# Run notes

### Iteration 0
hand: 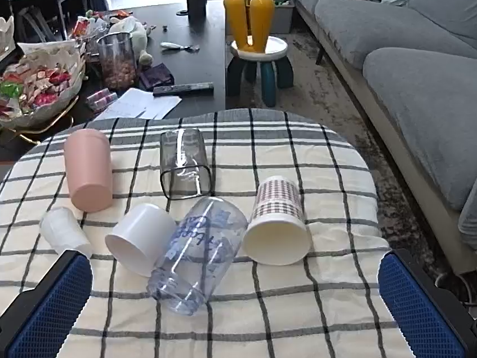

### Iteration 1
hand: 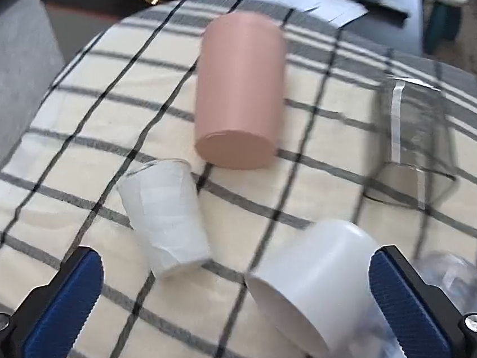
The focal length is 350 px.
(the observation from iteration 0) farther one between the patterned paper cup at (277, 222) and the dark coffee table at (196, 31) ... The dark coffee table.
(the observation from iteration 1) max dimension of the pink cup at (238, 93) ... 12.1 cm.
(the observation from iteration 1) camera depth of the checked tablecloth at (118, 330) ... 19.6 cm.
